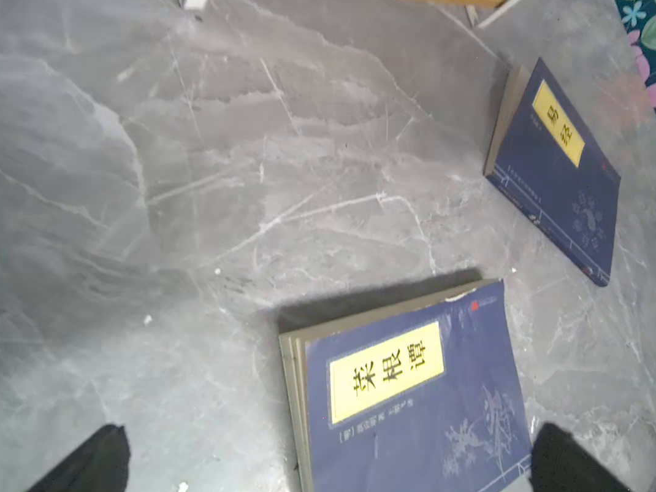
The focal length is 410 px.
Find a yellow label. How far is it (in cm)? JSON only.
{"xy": [387, 372], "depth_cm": 24.4}
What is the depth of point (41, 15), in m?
0.201
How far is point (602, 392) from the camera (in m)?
0.386
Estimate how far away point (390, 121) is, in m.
0.314
